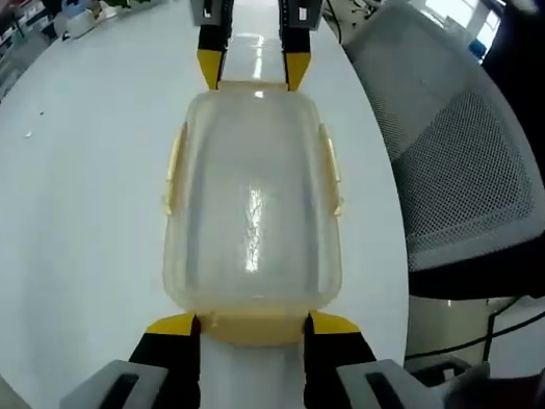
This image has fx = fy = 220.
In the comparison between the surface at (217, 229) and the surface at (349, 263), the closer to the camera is the surface at (217, 229).
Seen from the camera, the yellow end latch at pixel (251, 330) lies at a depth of 11 cm.
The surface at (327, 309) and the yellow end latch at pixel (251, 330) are 8 cm apart.
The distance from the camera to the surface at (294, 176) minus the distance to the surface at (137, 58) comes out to -12 cm.
